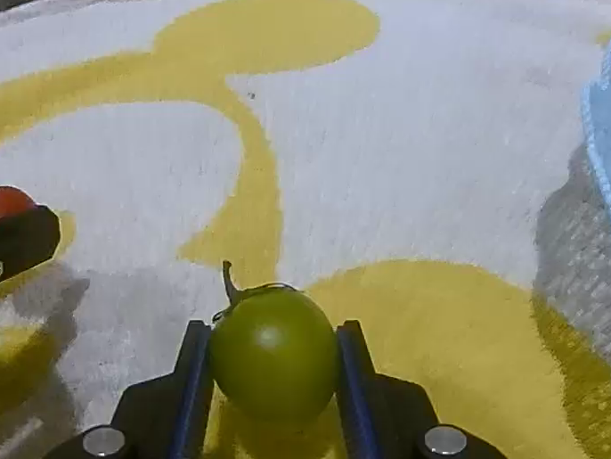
the green fruit at pixel 272,348 how wide
Give it in metres.
0.026 metres
